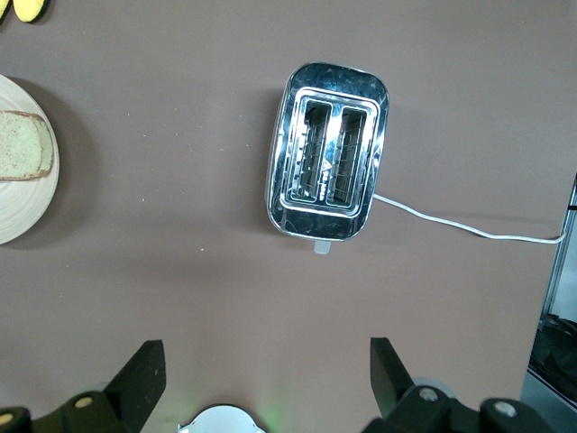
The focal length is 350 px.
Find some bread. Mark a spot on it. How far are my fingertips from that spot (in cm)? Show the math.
Where the fingertips would meet: pixel (267, 345), depth ≈ 16.4 cm
Bread: pixel (27, 149), depth ≈ 58.7 cm
Forward = object depth − fingertip depth = 58.7 − 16.4 = 42.3 cm
Right of the fingertips ≈ -43.6 cm
Down from the fingertips ≈ -17.6 cm
Straight-line distance = √(forward² + right² + down²) = √(42.3² + (-43.6)² + (-17.6)²) = 63.2 cm
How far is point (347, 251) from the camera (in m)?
0.70
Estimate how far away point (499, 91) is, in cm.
68.1
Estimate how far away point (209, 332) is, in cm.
70.0
